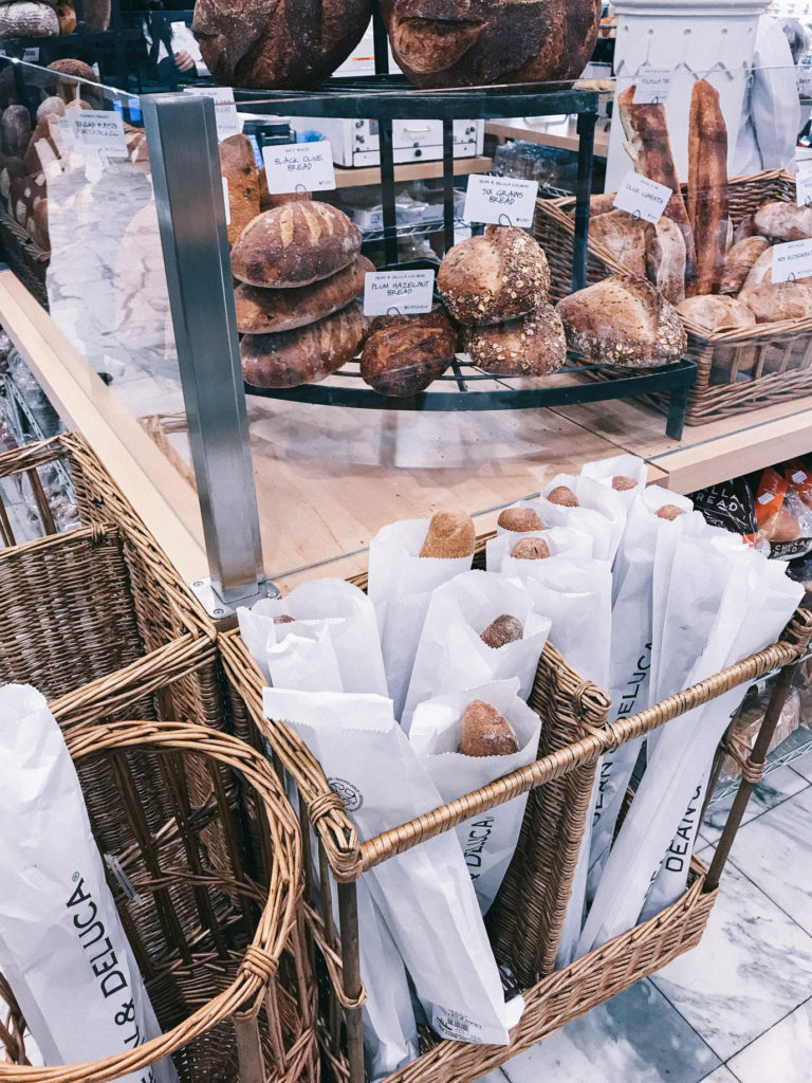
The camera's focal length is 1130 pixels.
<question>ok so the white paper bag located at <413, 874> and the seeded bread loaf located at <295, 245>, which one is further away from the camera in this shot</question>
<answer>the seeded bread loaf</answer>
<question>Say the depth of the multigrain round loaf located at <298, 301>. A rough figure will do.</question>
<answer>6 ft</answer>
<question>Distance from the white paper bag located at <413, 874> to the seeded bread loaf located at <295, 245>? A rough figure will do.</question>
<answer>3 ft</answer>
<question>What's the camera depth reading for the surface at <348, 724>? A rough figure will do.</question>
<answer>4 ft</answer>
